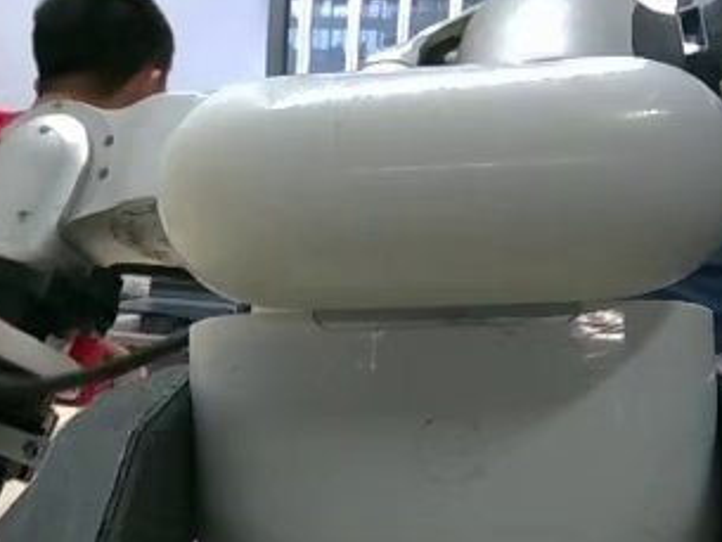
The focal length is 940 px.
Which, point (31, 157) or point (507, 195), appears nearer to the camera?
point (507, 195)

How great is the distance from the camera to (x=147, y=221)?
1.111 feet

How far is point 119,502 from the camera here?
2.78 inches

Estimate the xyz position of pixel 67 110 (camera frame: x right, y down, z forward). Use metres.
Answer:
(-0.118, -0.064, 0.374)

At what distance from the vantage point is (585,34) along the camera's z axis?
274 mm

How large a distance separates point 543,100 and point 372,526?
4.1 centimetres

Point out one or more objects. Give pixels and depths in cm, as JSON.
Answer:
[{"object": "white case", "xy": [453, 353], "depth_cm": 8.6}]

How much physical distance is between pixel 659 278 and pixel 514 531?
0.085ft

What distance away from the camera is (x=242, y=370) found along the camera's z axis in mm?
89

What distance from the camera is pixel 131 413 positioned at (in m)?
0.085

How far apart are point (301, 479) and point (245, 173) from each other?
2.9 centimetres

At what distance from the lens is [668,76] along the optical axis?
0.081 metres

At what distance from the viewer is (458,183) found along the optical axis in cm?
7.8

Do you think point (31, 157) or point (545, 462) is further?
point (31, 157)

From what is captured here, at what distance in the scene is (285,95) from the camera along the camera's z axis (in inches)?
3.26

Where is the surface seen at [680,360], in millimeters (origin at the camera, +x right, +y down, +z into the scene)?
(29, 8, 85)
